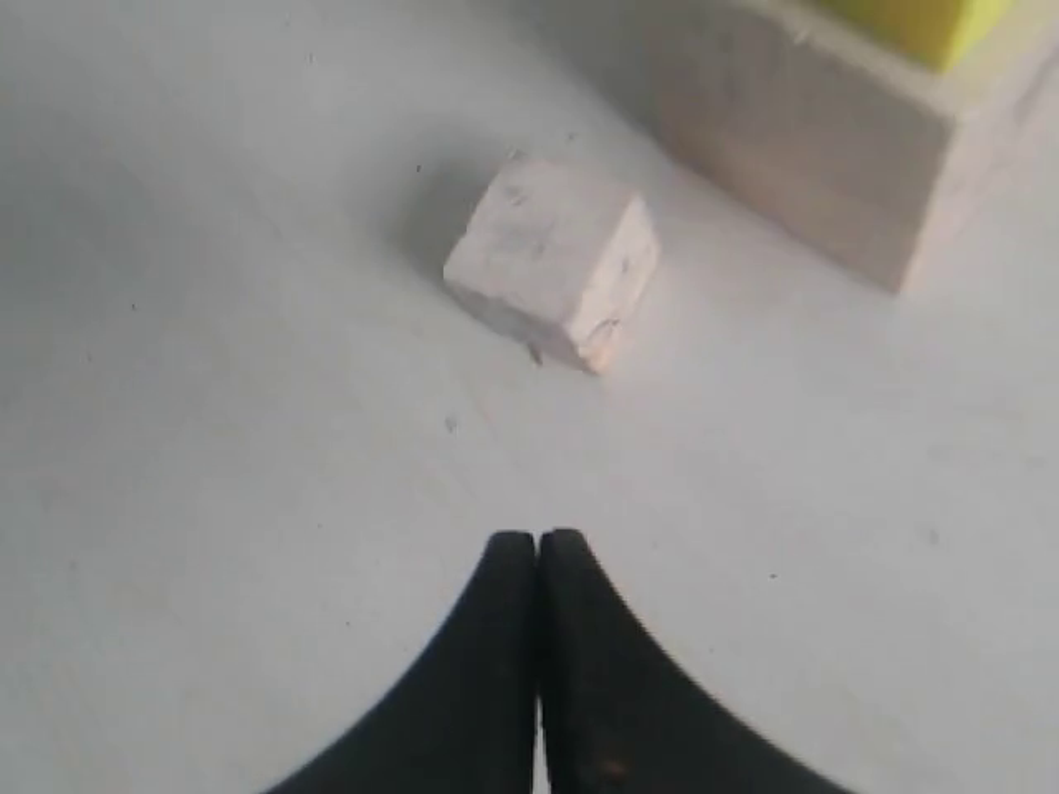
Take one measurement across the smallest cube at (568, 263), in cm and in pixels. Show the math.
Physical span ≈ 5.2 cm
Opposite edges: (473, 217), (638, 298)
Apparent span = sqrt((638 - 473)^2 + (298 - 217)^2) = 184 px
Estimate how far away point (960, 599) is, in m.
0.192
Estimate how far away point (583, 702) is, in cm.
7.4
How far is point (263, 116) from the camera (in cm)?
30.0
